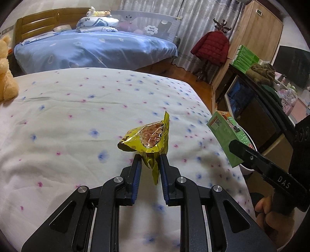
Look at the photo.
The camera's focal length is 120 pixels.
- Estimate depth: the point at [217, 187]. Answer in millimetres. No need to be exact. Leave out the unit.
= 65
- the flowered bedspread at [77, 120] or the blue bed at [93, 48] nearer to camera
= flowered bedspread
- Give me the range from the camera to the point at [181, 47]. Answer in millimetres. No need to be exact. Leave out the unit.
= 2032
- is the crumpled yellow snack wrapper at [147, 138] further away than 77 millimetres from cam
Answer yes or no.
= yes
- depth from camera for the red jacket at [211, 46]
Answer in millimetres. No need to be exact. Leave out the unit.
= 1544
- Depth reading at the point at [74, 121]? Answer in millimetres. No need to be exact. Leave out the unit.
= 171
